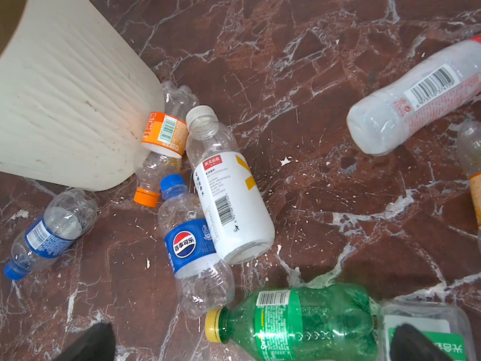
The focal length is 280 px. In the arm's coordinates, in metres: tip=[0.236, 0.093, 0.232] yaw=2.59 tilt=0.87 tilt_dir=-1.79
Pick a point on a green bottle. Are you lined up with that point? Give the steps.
Green bottle: at (299, 325)
Where the gripper would land if lowered straight down: (323, 303)
Error right in the picture ≈ -0.021 m
Error up in the picture ≈ -0.016 m
Picture right, in the arm's axes = (cos(yaw), sin(yaw)) = (cos(2.59), sin(2.59)) = (-0.852, 0.524)
Picture up, in the arm's axes = (-sin(yaw), cos(yaw)) = (-0.524, -0.852)
Move = error right × picture right + error up × picture up = -0.021 × (-0.852, 0.524) + (-0.016) × (-0.524, -0.852) = (0.026, 0.003) m
Goal = tip + move = (0.236, 0.093) + (0.026, 0.003) = (0.262, 0.096) m
Distance to move = √(0.026² + 0.003²) = 0.026 m
Lined up (within 0.02 m)? 0.026 ≥ 0.02, so no
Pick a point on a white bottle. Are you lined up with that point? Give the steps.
White bottle: at (441, 84)
Where the gripper would land if lowered straight down: (323, 303)
Error right in the picture ≈ 0.122 m
Error up in the picture ≈ 0.176 m
Picture right, in the arm's axes = (cos(yaw), sin(yaw)) = (cos(2.59), sin(2.59)) = (-0.852, 0.524)
Picture up, in the arm's axes = (-sin(yaw), cos(yaw)) = (-0.524, -0.852)
Move = error right × picture right + error up × picture up = 0.122 × (-0.852, 0.524) + 0.176 × (-0.524, -0.852) = (-0.196, -0.086) m
Goal = tip + move = (0.236, 0.093) + (-0.196, -0.086) = (0.040, 0.007) m
Distance to move = √((-0.196)² + (-0.086)²) = 0.214 m
Lined up (within 0.02 m)? 0.214 ≥ 0.02, so no
